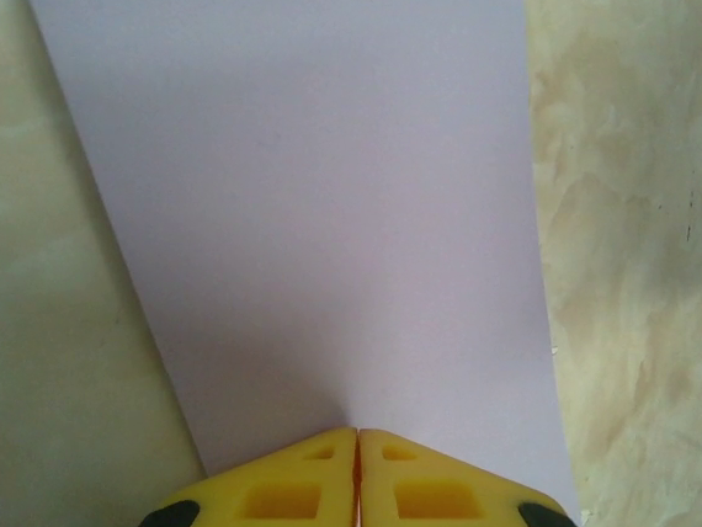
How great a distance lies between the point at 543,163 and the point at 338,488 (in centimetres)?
9.9

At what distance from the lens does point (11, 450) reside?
2.37 inches

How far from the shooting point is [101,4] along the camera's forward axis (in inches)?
2.46

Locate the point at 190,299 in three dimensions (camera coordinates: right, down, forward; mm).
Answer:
(-24, 5, 73)

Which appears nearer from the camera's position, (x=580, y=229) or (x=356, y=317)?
(x=356, y=317)

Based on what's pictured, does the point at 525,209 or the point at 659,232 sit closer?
the point at 525,209

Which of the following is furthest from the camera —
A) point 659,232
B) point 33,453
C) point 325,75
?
point 659,232

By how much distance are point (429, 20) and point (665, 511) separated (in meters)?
0.235

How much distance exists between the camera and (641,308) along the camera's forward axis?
175 millimetres

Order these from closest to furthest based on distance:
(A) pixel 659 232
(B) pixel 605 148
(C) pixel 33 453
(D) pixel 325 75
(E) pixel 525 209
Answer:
1. (C) pixel 33 453
2. (D) pixel 325 75
3. (E) pixel 525 209
4. (B) pixel 605 148
5. (A) pixel 659 232

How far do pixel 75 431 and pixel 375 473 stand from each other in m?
0.042

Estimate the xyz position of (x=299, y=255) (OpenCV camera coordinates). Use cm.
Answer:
(-0.9, -0.1, 8.4)

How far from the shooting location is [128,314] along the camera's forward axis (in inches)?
2.66

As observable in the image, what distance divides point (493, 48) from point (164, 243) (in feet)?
0.281

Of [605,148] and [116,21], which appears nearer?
[116,21]

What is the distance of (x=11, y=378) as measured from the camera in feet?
0.196

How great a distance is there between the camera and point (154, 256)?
69 millimetres

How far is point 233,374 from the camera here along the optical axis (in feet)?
0.256

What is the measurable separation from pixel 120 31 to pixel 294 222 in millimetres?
37

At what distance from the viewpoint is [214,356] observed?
0.076 meters

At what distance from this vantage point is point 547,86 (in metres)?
0.126

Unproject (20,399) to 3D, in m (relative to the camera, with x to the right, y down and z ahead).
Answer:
(-0.042, 0.017, 0.060)

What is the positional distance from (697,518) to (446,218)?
254mm
